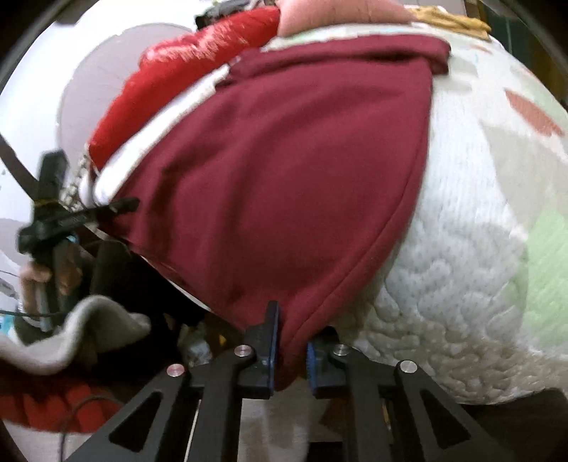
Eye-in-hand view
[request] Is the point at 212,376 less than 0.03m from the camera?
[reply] No
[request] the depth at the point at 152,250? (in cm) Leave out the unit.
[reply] 17
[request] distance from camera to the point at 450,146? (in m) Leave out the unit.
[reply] 0.10
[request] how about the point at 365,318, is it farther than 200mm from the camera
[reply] No
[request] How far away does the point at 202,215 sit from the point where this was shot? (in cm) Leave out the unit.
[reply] 15
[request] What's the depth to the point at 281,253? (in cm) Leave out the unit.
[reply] 13
